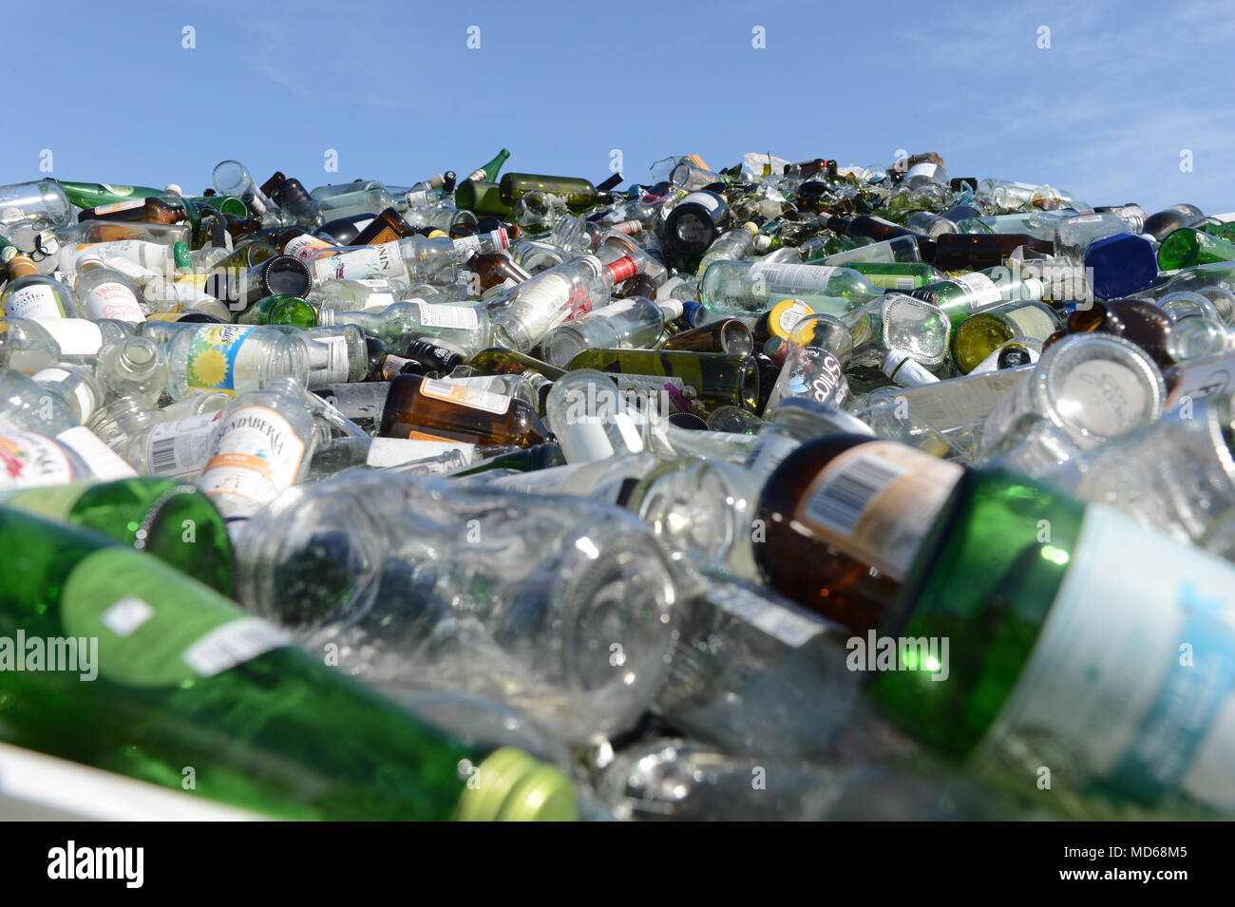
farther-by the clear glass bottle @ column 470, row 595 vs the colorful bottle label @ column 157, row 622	3 inches.
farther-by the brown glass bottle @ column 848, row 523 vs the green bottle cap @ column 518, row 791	4 inches.
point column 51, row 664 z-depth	15 inches.
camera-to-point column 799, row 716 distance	16 inches.
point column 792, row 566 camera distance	17 inches.
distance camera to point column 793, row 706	16 inches.
